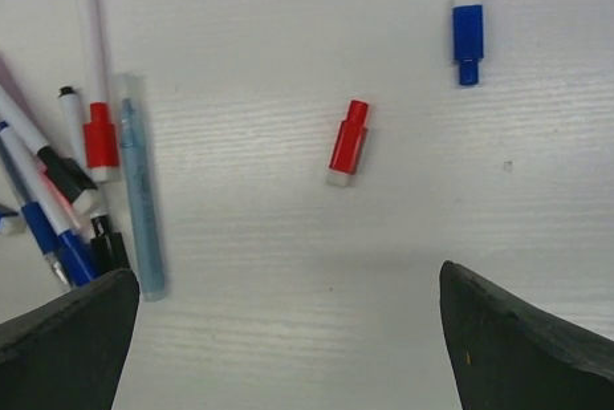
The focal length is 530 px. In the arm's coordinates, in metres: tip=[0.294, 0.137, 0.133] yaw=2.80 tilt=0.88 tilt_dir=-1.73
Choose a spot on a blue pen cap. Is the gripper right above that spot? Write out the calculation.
Blue pen cap: pixel (468, 24)
Where the gripper would land: (344, 247)
Error right in the image ≈ 0.058 m
Error up in the image ≈ 0.098 m
Image right, in the arm's axes = (cos(yaw), sin(yaw)) = (cos(2.80), sin(2.80)) = (-0.942, 0.335)
Image up, in the arm's axes = (-sin(yaw), cos(yaw)) = (-0.335, -0.942)
Move = error right × image right + error up × image up = 0.058 × (-0.942, 0.335) + 0.098 × (-0.335, -0.942) = (-0.087, -0.073) m
Goal = tip + move = (0.294, 0.137) + (-0.087, -0.073) = (0.207, 0.064) m
Distance to move = √((-0.087)² + (-0.073)²) = 0.114 m
Lined up (within 0.02 m)? 0.114 ≥ 0.02, so no
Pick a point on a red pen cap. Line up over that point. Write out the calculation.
Red pen cap: pixel (350, 134)
Where the gripper would land: (344, 247)
Error right in the image ≈ 0.006 m
Error up in the image ≈ 0.053 m
Image right, in the arm's axes = (cos(yaw), sin(yaw)) = (cos(2.80), sin(2.80)) = (-0.942, 0.335)
Image up, in the arm's axes = (-sin(yaw), cos(yaw)) = (-0.335, -0.942)
Move = error right × image right + error up × image up = 0.006 × (-0.942, 0.335) + 0.053 × (-0.335, -0.942) = (-0.023, -0.048) m
Goal = tip + move = (0.294, 0.137) + (-0.023, -0.048) = (0.271, 0.089) m
Distance to move = √((-0.023)² + (-0.048)²) = 0.053 m
Lined up already (within 0.02 m)? 0.053 ≥ 0.02, so no
